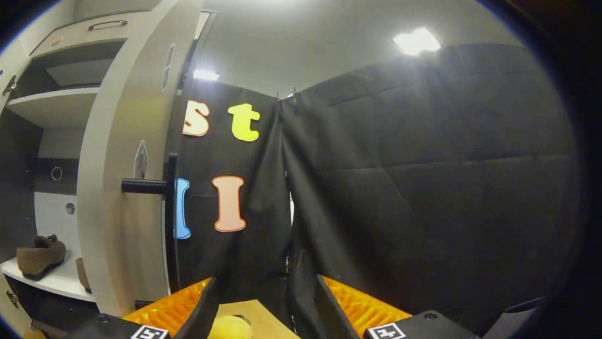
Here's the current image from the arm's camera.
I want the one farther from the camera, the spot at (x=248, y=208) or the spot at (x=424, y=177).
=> the spot at (x=248, y=208)
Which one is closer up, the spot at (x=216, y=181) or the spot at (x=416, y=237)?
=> the spot at (x=416, y=237)
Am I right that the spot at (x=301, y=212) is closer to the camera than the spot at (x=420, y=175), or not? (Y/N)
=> N
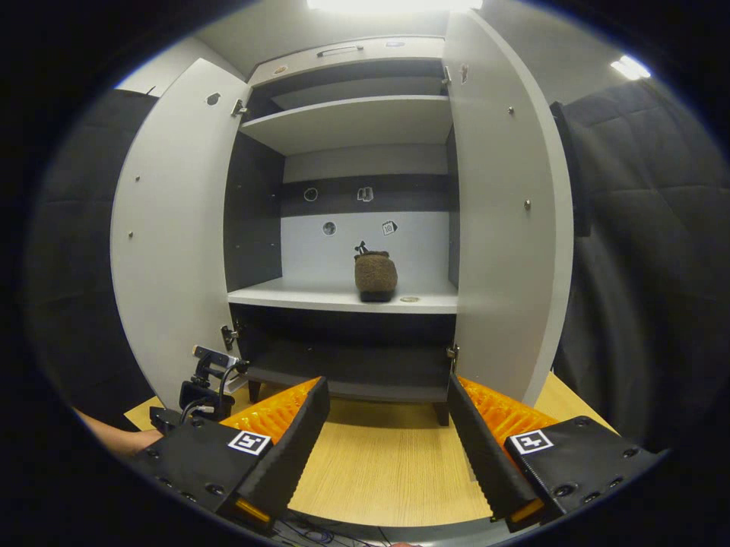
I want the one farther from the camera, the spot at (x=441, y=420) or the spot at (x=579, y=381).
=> the spot at (x=579, y=381)
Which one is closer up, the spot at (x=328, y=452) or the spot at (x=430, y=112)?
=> the spot at (x=328, y=452)
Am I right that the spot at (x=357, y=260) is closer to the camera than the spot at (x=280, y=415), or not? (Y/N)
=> N
